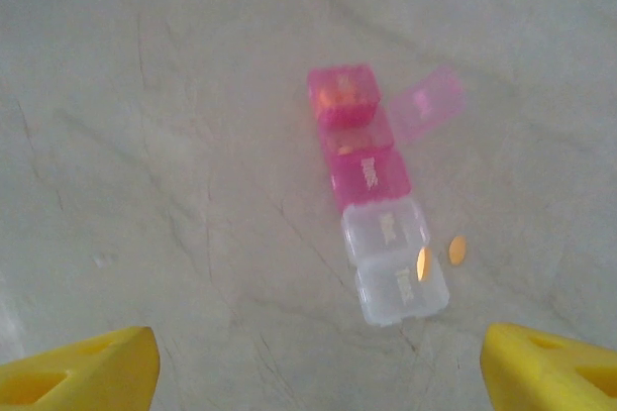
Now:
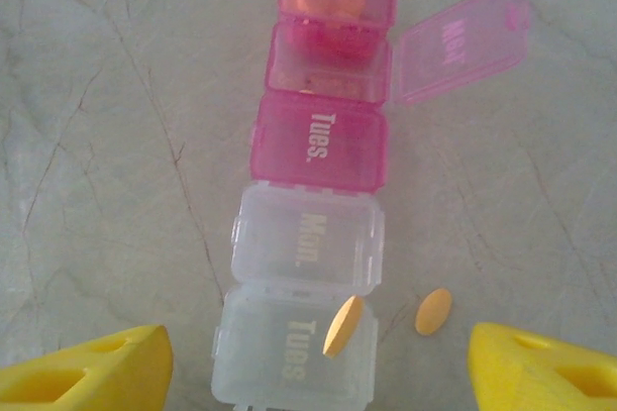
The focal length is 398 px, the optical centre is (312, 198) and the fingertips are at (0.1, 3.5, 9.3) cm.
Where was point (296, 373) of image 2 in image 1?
[409, 296]
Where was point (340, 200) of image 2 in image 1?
[394, 203]
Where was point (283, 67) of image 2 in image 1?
[328, 139]
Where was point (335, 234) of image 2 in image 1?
[399, 221]
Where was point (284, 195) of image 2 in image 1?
[365, 209]
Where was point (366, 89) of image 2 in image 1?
[372, 137]
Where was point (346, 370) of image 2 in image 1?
[432, 286]
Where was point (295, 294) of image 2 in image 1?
[392, 258]
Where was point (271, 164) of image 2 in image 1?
[351, 195]
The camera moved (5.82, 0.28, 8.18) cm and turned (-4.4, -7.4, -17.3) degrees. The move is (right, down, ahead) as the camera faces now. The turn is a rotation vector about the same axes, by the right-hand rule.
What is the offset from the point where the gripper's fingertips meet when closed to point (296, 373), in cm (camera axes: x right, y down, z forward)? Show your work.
Match in image 1: (409, 296)
Lens distortion: small
With the camera's turn undone = (409, 296) rotated by (4.4, 7.4, 17.3) degrees = (432, 300)
Shift in x = 432 - 296 = 136 px
Pixels from centre = 432 - 312 = 120 px
Depth = (focal length × move right - pixels from centre × move ahead) / shift = (398 × 5.82 - 120 × 8.18) / 136 = (2316.36 - 981.6) / 136 = 1334.76 / 136 = 9.8 cm
Right of the camera = (x - centre x) × depth / focal length = (296 - 312) × 9.8 / 398 = -0.4 cm
Down from the camera = (y - centre y) × depth / focal length = (373 - 198) × 9.8 / 398 = 4.3 cm
From the fingertips = (right, down, depth) - fingertips = (-0.4, 4.3, 9.8) - (0.1, 3.5, 9.3) = (-0.5, 0.8, 0.5) cm
Between the fingers? maybe
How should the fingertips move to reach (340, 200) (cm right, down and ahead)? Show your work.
Match in image 1: (394, 203)
Lens distortion: small
With the camera's turn undone = (394, 203) rotated by (4.4, 7.4, 17.3) degrees = (448, 205)
Shift in x = 448 - 340 = 108 px
Pixels from centre = 448 - 312 = 136 px
Depth = (focal length × move right - pixels from centre × move ahead) / shift = (398 × 5.82 - 136 × 8.18) / 108 = (2316.36 - 1112.48) / 108 = 1203.88 / 108 = 11.1 cm
Right of the camera = (x - centre x) × depth / focal length = (340 - 312) × 11.1 / 398 = 0.8 cm
Down from the camera = (y - centre y) × depth / focal length = (200 - 198) × 11.1 / 398 = 0.1 cm
From the fingertips = (right, down, depth) - fingertips = (0.8, 0.1, 11.1) - (0.1, 3.5, 9.3) = (0.7, -3.4, 1.8) cm
Between the fingers? no
